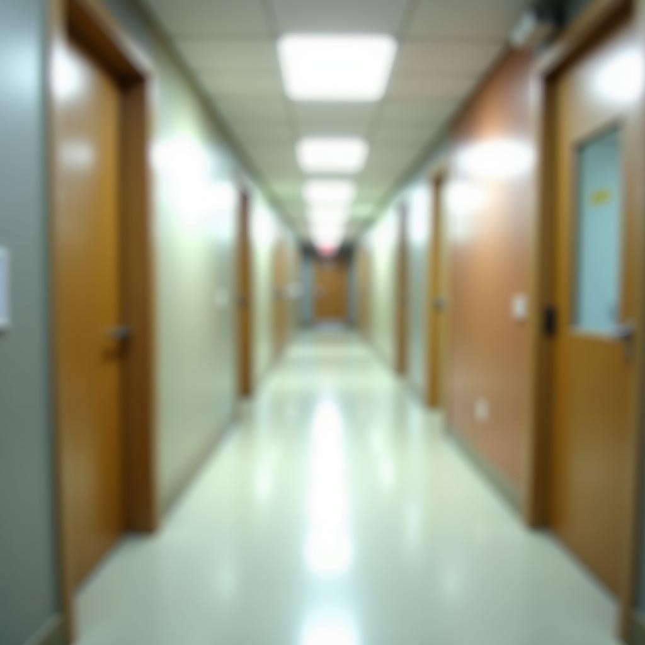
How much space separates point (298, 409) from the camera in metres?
5.66

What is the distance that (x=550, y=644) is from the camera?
186 cm

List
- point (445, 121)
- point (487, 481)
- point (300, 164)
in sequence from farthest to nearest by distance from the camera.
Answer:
point (300, 164) > point (445, 121) > point (487, 481)

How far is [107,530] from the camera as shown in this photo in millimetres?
2494

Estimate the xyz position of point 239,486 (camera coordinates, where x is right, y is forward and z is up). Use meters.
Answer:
(-0.52, 3.41, -1.02)

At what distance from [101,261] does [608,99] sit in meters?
2.22

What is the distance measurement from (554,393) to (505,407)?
1.77ft

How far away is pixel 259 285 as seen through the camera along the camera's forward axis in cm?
711

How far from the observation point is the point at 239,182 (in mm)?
5379

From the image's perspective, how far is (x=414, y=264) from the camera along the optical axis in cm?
648

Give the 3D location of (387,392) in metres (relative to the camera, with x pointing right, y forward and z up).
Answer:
(0.79, 6.60, -0.85)

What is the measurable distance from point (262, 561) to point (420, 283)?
4.17 metres

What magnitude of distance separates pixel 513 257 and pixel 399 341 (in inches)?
185

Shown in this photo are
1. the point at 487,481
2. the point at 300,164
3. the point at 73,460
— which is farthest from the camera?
the point at 300,164

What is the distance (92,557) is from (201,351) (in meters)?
1.71

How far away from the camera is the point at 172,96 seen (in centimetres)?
311

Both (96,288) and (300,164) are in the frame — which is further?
(300,164)

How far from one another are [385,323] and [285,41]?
6414 mm

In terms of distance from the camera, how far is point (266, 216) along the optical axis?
793 centimetres

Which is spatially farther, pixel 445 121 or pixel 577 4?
pixel 445 121

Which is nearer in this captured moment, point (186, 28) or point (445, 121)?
point (186, 28)

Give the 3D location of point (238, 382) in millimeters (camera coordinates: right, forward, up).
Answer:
(-890, 5785, -630)

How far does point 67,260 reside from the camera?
204 cm
